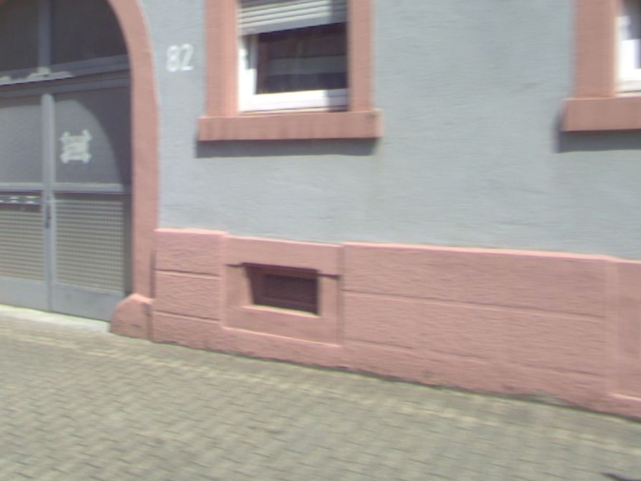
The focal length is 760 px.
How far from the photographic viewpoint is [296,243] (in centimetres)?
545

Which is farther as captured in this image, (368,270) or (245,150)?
(245,150)

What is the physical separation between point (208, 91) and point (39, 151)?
7.84 ft

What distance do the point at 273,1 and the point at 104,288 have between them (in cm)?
296

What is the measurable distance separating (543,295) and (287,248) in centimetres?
169

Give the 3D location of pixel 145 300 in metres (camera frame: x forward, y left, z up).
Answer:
(6.18, 1.46, -0.49)

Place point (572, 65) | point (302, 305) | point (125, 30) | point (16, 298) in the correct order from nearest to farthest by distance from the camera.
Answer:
point (572, 65) < point (302, 305) < point (125, 30) < point (16, 298)

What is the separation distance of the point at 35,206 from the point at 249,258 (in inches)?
113

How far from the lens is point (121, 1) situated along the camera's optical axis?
6.08 meters

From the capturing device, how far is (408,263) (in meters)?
5.04

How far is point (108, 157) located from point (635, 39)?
4.17 m

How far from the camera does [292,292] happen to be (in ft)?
18.7

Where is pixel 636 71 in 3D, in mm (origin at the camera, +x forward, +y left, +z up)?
(4692, -1763, 940)

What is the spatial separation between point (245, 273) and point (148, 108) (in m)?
1.57

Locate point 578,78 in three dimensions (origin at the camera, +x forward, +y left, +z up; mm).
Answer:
(4584, -1424, 891)

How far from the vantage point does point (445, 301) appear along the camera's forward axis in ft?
16.3

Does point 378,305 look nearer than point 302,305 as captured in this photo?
Yes

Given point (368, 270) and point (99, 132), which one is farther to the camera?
point (99, 132)

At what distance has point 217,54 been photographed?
18.5 feet

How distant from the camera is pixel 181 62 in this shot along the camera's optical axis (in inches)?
230

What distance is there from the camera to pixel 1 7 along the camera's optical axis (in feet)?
23.8

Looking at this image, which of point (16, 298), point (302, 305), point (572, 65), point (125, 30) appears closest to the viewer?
point (572, 65)

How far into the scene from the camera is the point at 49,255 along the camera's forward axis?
23.3 ft
